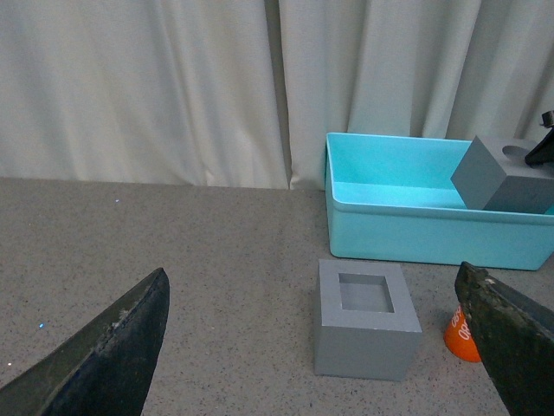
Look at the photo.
Find the distance between the square-recess cube at (365, 316) and the camera. [cm] Roughly is fine.
Answer: 32
Quick one: depth of the surface at (234, 48)? [cm] Roughly is fine.
Answer: 54
For this image, determine the depth of the orange cylinder at (460, 333). [cm] Roughly is fine.
Answer: 37
Is the blue box at (415, 235) at a shallower depth than the surface at (192, 74)?
Answer: Yes
Depth of the surface at (216, 74) from the viewer? [cm] Roughly is fine.
Answer: 56
I'm wondering how far the blue box at (415, 235) is from the surface at (192, 74). [cm] Roughly is fine.
Answer: 42
Depth to the surface at (24, 254), please. [cm] Roughly is fine.
Answer: 50
